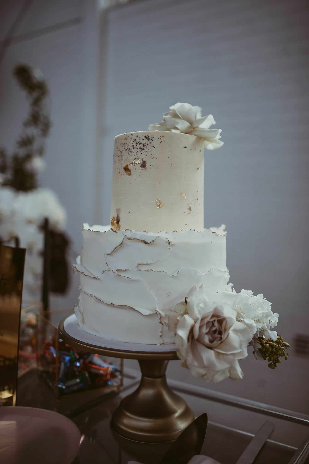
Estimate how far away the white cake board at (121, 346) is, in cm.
77.7
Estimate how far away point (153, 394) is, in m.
0.859
